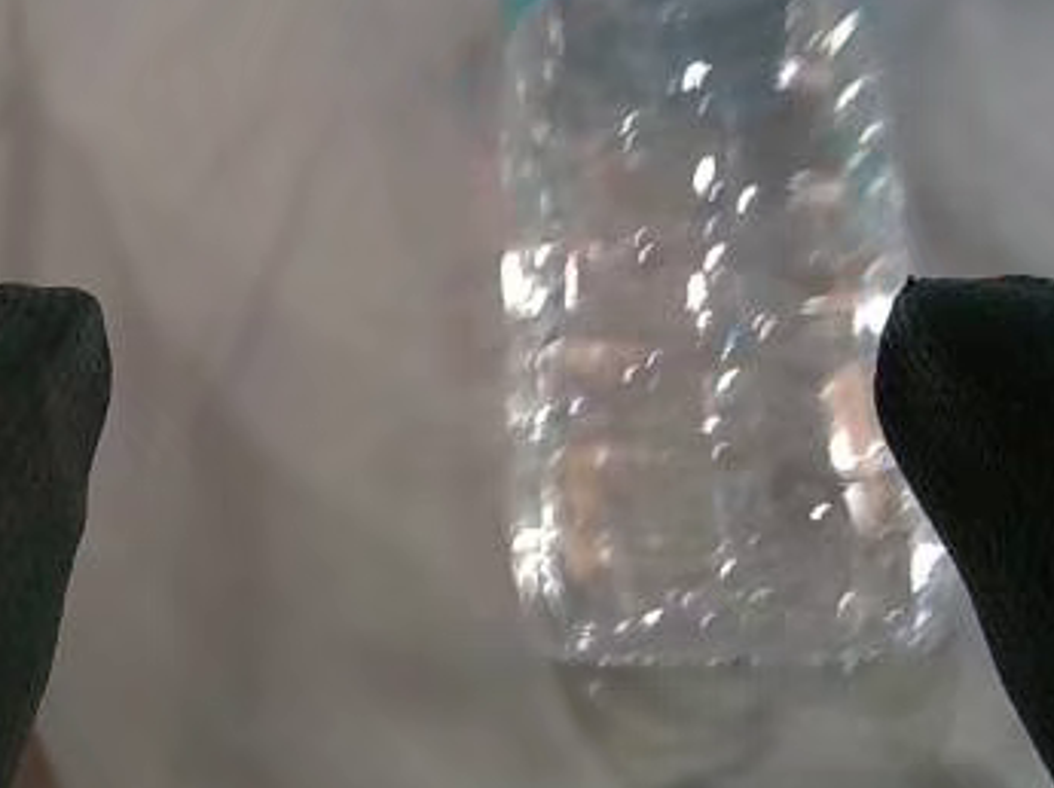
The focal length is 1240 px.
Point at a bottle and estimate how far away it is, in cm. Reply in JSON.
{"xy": [707, 242], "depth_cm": 19.8}
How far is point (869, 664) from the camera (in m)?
0.180
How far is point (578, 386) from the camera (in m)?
0.201
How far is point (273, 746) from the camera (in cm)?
19.6
